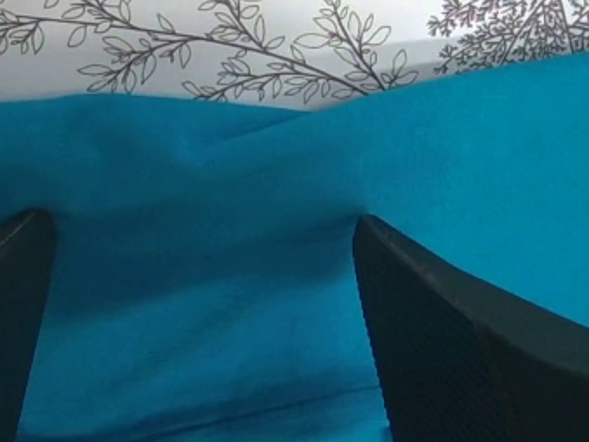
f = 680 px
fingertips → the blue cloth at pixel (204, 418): 5.8 centimetres.
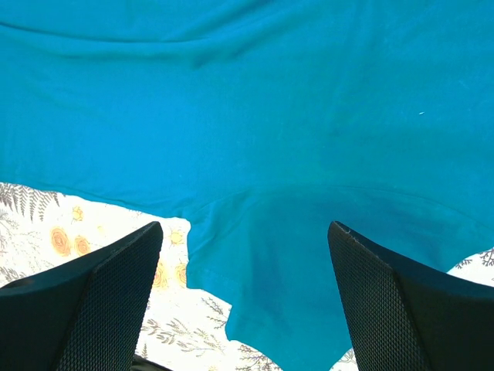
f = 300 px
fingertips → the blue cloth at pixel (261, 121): 9.9 centimetres.
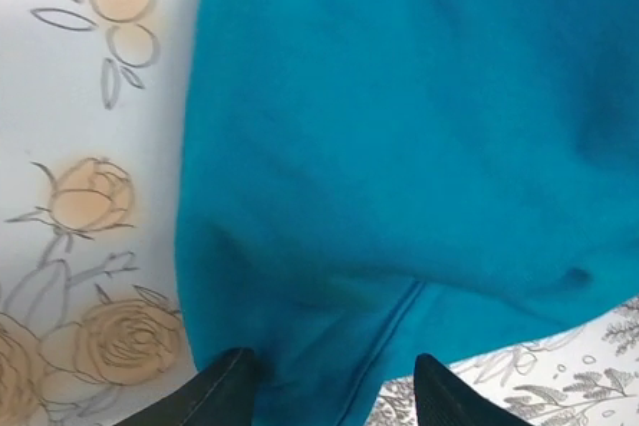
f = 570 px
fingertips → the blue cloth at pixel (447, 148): 6.3 centimetres.
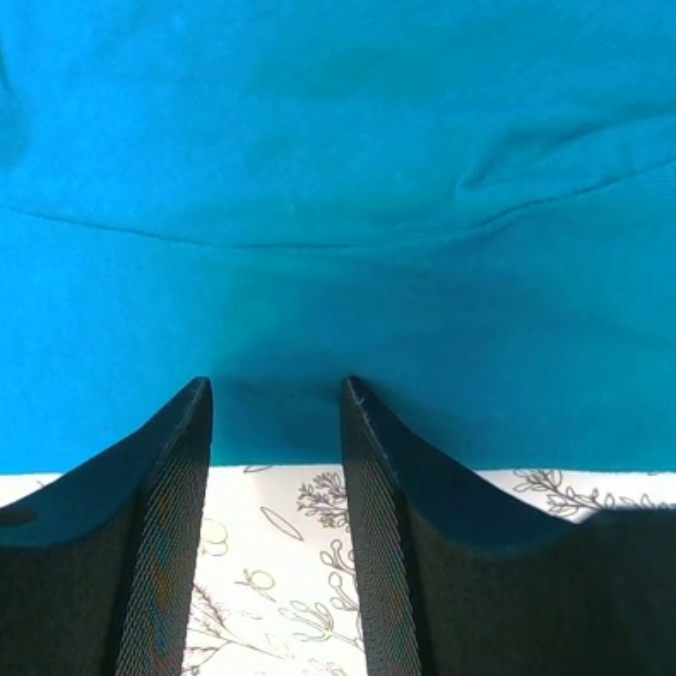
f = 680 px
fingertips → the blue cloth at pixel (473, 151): 6.6 centimetres.
